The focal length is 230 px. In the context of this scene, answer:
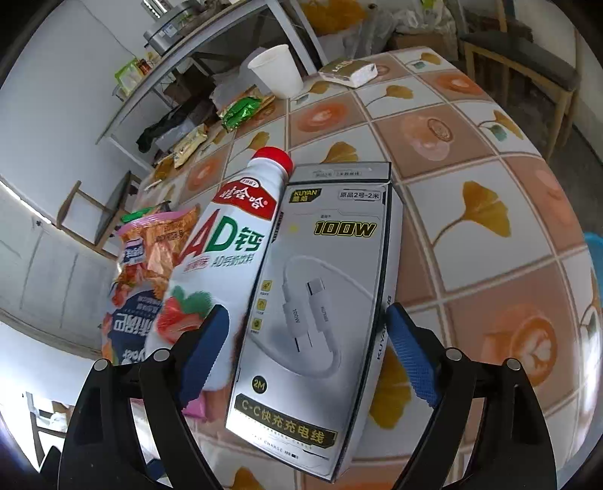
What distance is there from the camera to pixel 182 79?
123.8 cm

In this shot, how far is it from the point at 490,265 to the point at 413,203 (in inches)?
3.01

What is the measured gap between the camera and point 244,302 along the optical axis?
0.138 meters

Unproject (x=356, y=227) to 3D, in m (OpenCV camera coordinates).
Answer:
(0.028, -0.012, 0.133)

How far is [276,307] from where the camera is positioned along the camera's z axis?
0.132 m

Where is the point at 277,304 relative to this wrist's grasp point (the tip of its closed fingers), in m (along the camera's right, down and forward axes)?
(-0.019, -0.003, 0.003)

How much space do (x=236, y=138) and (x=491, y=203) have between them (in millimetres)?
366

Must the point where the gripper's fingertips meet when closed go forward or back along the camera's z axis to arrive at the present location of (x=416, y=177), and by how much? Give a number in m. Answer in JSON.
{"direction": "forward", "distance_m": 0.046}

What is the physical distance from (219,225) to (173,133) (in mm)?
1292

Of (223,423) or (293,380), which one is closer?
(293,380)

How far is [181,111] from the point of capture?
96.6cm

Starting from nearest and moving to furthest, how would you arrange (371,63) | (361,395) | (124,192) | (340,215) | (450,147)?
1. (361,395)
2. (340,215)
3. (450,147)
4. (371,63)
5. (124,192)

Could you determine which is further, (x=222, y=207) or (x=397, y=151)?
(x=397, y=151)

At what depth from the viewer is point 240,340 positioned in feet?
0.436

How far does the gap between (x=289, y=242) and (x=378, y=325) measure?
75 mm

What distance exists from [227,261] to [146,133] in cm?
143.2

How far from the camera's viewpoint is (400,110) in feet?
0.725

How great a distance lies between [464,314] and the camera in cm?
11.6

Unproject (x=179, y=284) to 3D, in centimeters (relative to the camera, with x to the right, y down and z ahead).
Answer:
(-8.1, 2.4, 13.1)

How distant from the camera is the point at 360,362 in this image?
0.101m

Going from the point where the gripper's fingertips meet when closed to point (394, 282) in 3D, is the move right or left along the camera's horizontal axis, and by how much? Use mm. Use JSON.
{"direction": "right", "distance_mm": 50}

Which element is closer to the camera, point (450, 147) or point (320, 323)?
point (320, 323)

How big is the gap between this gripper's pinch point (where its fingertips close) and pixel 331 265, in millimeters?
29

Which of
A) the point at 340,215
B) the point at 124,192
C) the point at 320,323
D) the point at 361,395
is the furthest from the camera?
the point at 124,192

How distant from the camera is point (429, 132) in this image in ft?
0.623

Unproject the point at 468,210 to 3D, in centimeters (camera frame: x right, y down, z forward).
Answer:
(12.1, -2.8, 14.3)

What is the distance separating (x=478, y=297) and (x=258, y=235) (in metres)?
0.150
